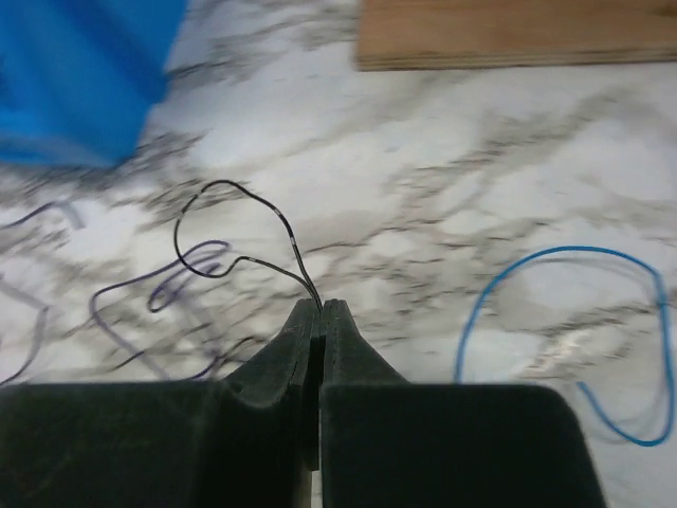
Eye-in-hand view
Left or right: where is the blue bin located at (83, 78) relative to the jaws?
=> left
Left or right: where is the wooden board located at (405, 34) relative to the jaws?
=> right
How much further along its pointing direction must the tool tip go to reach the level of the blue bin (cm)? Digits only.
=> 12.3
